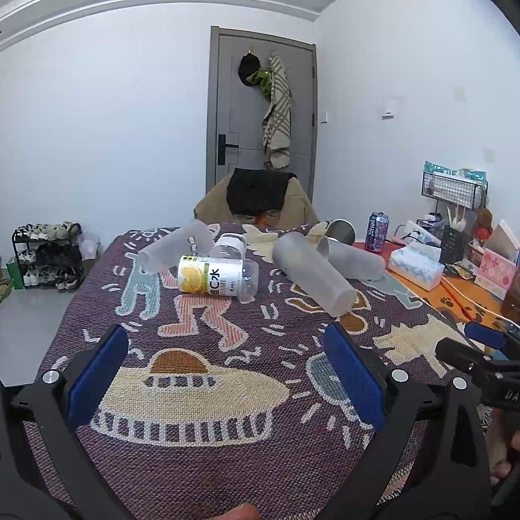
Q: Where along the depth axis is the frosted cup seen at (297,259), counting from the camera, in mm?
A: Roughly 435 millimetres.
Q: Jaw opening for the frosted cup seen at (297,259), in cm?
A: Roughly 6.7 centimetres.
